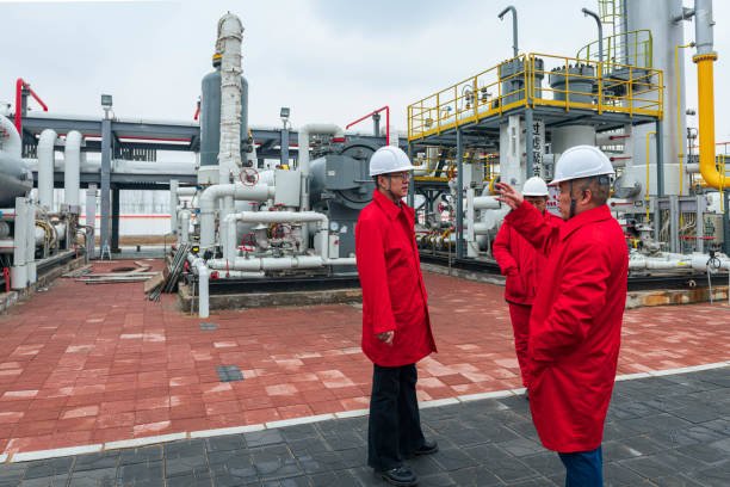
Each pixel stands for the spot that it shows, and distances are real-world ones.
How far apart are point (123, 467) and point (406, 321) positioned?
77.9 inches

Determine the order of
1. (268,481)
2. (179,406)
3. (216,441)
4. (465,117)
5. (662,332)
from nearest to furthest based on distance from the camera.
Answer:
(268,481)
(216,441)
(179,406)
(662,332)
(465,117)

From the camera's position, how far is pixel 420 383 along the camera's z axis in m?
4.86

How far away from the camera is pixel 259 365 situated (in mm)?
5461

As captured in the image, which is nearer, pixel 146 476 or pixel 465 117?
pixel 146 476

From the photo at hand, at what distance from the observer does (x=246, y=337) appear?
6.82m

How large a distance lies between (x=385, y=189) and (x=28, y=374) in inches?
170

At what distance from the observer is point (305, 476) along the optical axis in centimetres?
304

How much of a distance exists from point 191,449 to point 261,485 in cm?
74

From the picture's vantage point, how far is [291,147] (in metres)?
26.9

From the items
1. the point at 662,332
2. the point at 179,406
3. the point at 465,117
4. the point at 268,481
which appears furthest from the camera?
the point at 465,117

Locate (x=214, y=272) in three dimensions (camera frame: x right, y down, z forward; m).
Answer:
(-2.62, 0.51, 8.90)

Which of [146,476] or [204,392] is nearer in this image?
[146,476]

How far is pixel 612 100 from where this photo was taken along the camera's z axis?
47.9 ft

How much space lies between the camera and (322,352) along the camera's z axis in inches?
237

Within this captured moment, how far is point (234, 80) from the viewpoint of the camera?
1374 centimetres

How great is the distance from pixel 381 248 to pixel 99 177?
71.8 feet

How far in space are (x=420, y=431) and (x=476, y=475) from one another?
45cm

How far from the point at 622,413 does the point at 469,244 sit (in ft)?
30.9

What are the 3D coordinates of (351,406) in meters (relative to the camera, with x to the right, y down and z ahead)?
(-0.11, 1.35, 4.26)

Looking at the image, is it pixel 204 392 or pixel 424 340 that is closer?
pixel 424 340

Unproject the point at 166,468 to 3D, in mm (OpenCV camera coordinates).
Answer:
(-1226, 1388, 3160)

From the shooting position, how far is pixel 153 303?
9664 millimetres
